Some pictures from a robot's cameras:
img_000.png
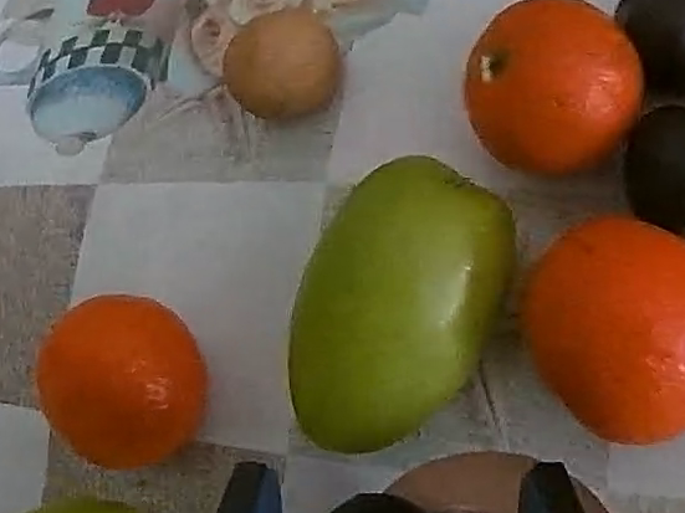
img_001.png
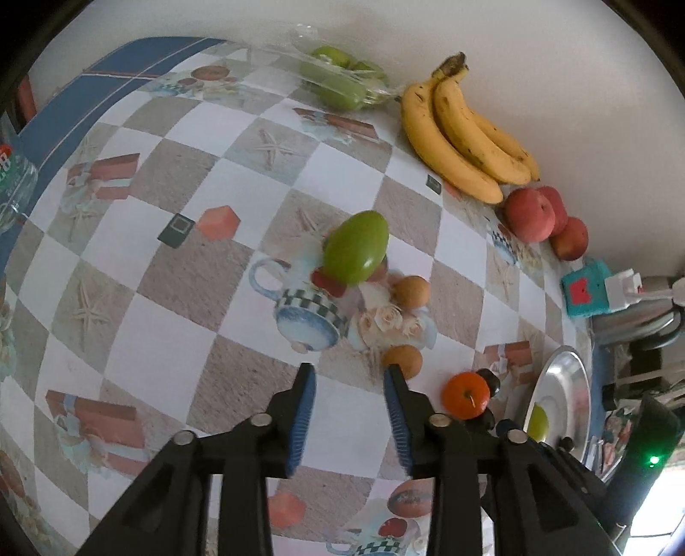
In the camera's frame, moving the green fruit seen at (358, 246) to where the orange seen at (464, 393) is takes 8 centimeters right, 10 centimeters down and 1 centimeter forward.
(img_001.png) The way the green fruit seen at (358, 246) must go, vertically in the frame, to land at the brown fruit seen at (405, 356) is down.
